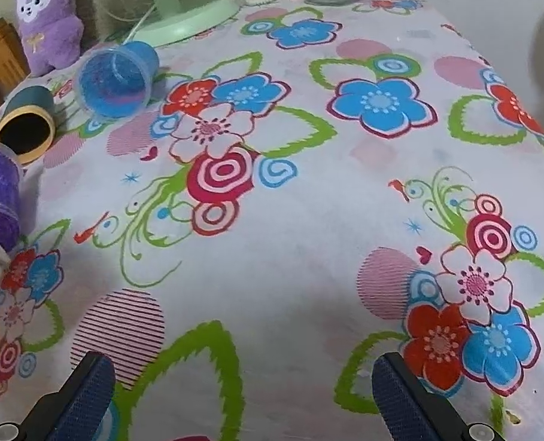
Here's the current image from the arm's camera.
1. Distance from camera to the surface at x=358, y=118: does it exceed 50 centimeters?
No.
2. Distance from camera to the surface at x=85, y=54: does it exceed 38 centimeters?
Yes.
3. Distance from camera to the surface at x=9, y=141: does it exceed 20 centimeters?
Yes.
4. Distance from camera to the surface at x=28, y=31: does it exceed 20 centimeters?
Yes.
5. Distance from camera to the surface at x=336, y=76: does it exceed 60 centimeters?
No.
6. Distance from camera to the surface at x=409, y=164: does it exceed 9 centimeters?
Yes.
